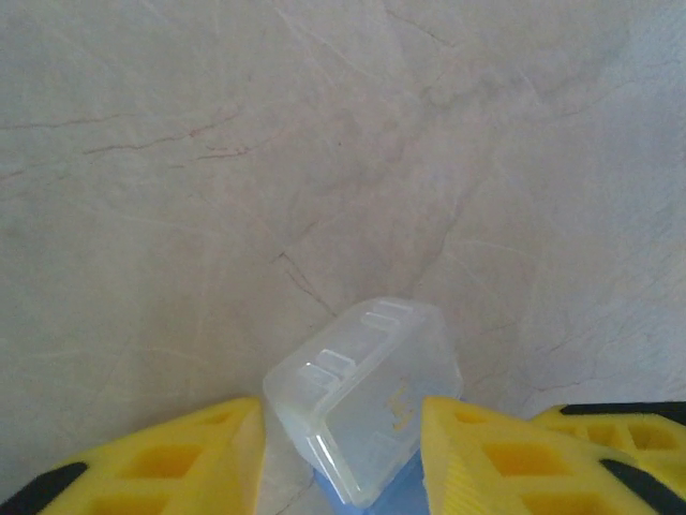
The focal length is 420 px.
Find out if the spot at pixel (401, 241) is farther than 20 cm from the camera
No
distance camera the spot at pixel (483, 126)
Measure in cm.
13.5 cm, roughly.
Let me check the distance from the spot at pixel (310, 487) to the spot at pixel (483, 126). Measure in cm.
It comes to 11.8 cm.
